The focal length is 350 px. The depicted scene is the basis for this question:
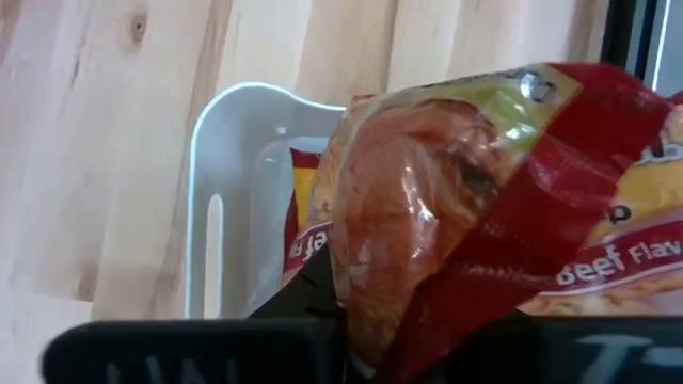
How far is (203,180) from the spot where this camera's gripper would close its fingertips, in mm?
65

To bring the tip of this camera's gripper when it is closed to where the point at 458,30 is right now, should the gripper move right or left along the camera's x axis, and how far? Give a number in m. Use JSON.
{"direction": "right", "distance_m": 0.063}

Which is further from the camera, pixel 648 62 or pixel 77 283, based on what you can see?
pixel 648 62

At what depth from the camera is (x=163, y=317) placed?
0.634ft

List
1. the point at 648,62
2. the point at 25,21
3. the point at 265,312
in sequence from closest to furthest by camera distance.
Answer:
1. the point at 265,312
2. the point at 25,21
3. the point at 648,62

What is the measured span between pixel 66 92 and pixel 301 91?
0.419ft

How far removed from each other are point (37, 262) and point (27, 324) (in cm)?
3.4

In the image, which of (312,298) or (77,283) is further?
(77,283)

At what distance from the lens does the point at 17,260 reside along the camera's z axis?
18.5 centimetres

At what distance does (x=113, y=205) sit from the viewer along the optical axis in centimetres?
19.0

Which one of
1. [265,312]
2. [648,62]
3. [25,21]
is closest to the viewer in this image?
[265,312]

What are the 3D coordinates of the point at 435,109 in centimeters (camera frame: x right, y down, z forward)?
(1.8, -1.5, 6.4)

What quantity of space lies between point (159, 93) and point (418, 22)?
15.7 centimetres

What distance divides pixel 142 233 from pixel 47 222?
0.05m

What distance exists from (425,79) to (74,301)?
0.24 meters

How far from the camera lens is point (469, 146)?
0.06m

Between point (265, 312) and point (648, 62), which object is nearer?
point (265, 312)

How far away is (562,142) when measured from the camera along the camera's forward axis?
0.198ft

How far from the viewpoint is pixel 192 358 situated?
3.4 cm

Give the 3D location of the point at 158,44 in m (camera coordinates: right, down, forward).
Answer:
(-0.101, -0.082, 0.193)

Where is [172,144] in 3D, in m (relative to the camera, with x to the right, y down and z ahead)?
(-0.093, -0.026, 0.194)

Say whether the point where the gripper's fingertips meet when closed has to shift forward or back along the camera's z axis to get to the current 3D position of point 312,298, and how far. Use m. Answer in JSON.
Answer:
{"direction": "back", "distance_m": 0.044}

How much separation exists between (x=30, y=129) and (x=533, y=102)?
0.24 metres

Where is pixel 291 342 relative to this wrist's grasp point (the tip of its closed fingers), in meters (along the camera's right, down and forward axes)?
(-0.015, -0.004, -0.075)

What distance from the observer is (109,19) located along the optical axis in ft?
0.62

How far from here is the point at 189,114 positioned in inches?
7.67

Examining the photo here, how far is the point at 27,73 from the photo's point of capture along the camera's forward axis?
0.18 metres
